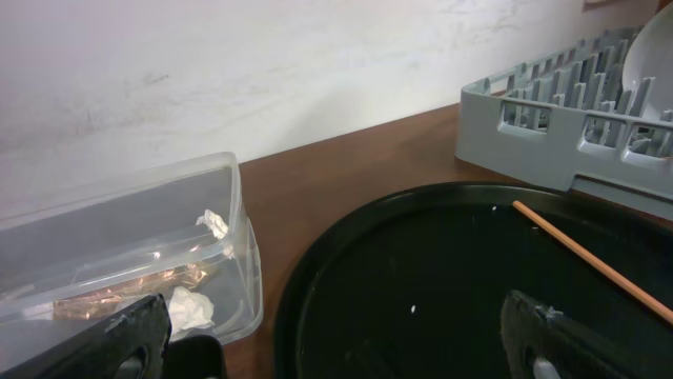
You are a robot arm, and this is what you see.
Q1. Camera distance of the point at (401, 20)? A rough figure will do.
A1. 24 in.

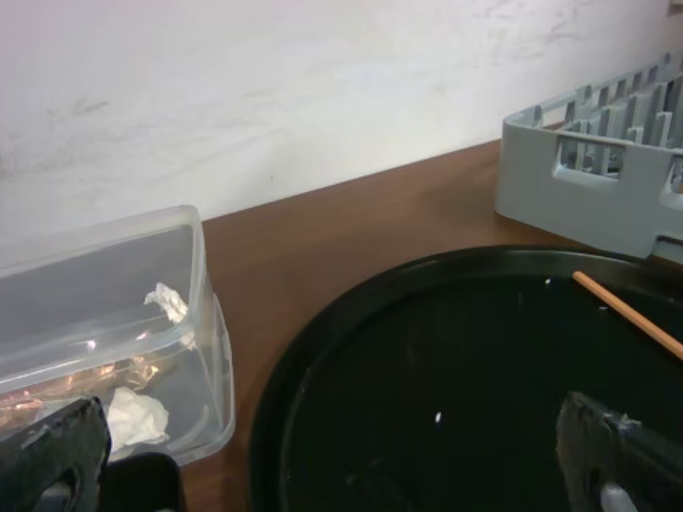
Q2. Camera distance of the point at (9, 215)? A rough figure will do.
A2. 21 in.

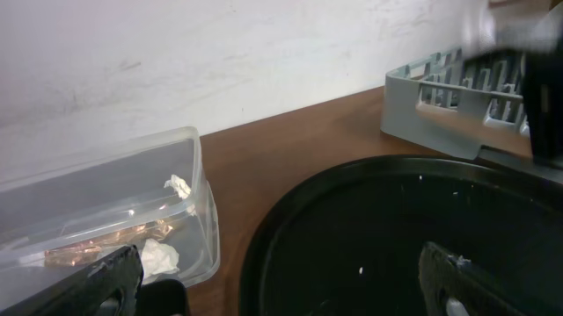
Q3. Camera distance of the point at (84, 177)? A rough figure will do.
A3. 15 in.

